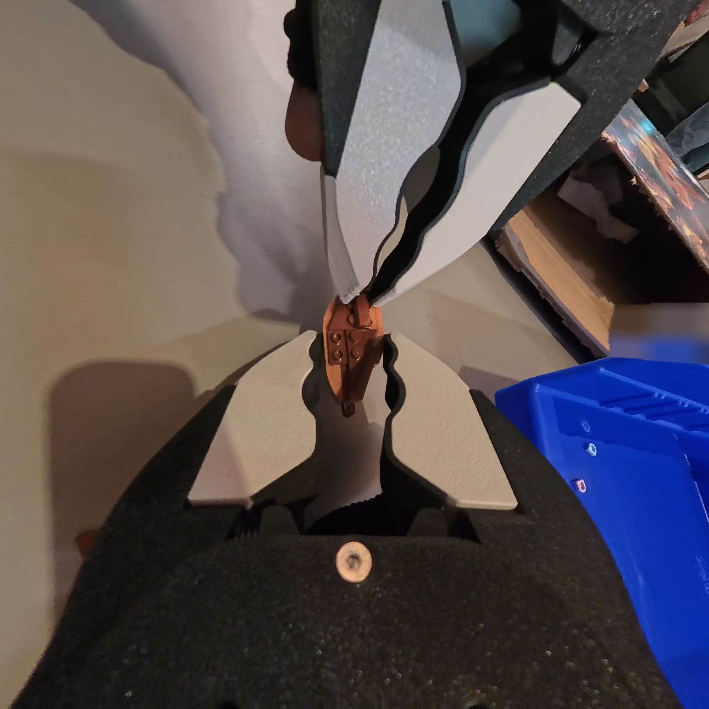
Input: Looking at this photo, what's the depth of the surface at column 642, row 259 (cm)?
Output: 38.7 centimeters.
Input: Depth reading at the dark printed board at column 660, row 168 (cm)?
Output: 31.0 centimeters.
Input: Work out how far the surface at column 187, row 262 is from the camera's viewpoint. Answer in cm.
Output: 15.0 centimeters.
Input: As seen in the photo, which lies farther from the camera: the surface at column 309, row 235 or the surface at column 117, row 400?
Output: The surface at column 309, row 235.
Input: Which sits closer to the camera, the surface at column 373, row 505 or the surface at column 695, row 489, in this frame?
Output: The surface at column 373, row 505.
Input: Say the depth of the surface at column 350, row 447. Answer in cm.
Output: 15.4 centimeters.
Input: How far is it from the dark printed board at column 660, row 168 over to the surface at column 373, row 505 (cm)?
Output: 44.1 centimeters.
